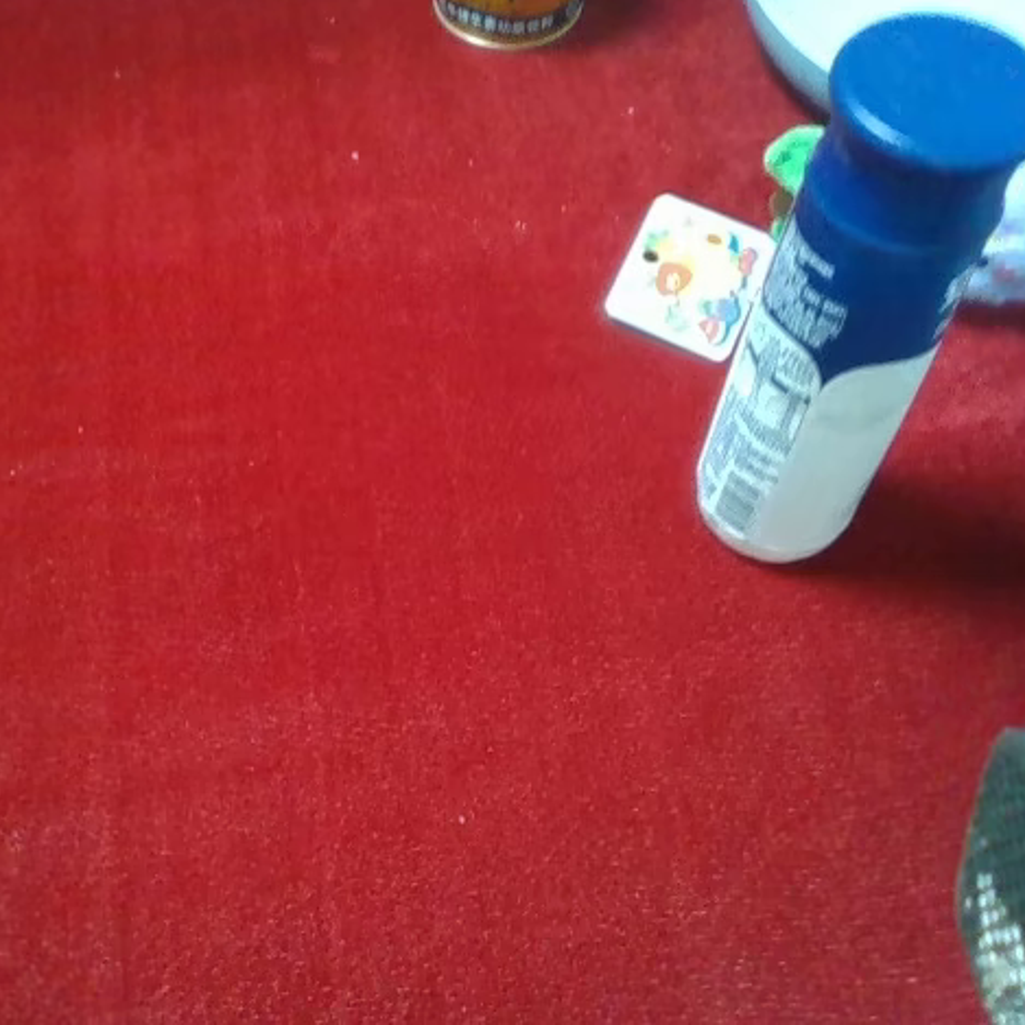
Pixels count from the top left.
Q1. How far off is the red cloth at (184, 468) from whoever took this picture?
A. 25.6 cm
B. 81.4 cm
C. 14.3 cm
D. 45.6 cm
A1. D. 45.6 cm

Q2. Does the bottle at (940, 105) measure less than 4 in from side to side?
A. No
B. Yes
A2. B. Yes

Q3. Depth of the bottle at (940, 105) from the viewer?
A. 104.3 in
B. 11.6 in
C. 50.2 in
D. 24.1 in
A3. B. 11.6 in

